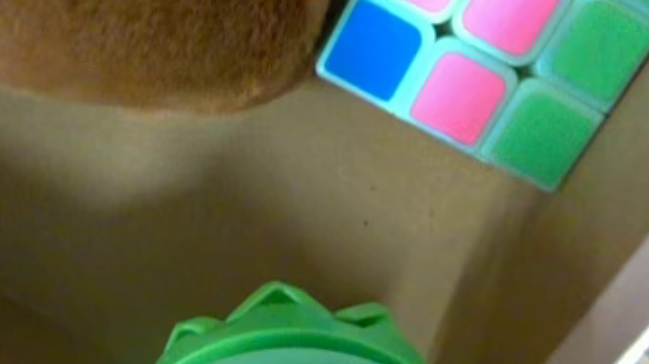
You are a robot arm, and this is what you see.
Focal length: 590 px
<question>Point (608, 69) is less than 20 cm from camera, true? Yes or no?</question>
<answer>Yes</answer>
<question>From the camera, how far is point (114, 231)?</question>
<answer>Roughly 18.6 cm from the viewpoint.</answer>
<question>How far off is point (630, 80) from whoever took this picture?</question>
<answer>Around 12.2 cm.</answer>
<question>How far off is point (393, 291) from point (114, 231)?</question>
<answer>I get 9.4 cm.</answer>
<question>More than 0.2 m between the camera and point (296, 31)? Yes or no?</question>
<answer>No</answer>
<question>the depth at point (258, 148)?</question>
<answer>I'd say 18.2 cm.</answer>
